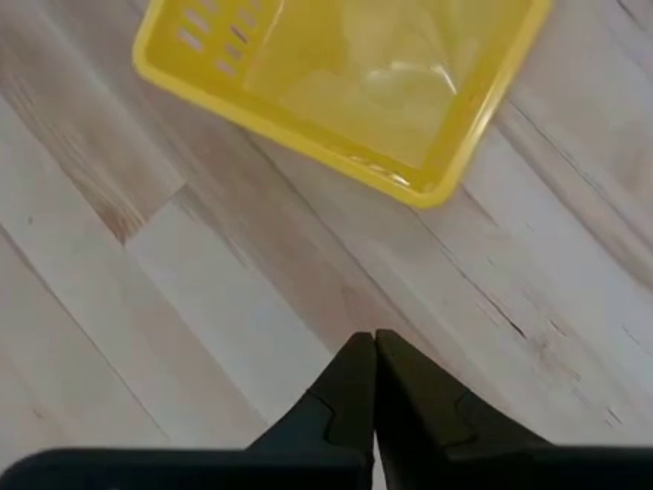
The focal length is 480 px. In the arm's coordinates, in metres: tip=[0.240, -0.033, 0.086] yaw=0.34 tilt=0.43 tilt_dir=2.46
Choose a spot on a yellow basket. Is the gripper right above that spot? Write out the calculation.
Yellow basket: pixel (368, 80)
Spot straight below the gripper: (406, 316)
Offset right in the image ≈ -0.014 m
Offset up in the image ≈ 0.097 m
Image right, in the arm's axes = (cos(yaw), sin(yaw)) = (cos(0.34), sin(0.34)) = (0.943, 0.333)
Image up, in the arm's axes = (-sin(yaw), cos(yaw)) = (-0.333, 0.943)
Move = offset right * image right + offset up * image up = -0.014 * (0.943, 0.333) + 0.097 * (-0.333, 0.943) = (-0.046, 0.087) m
Goal = tip + move = (0.240, -0.033) + (-0.046, 0.087) = (0.194, 0.054) m
Distance to move = sqrt((-0.046)^2 + 0.087^2) = 0.098 m
Lined up (within 0.02 m)? 0.098 >= 0.02, so no
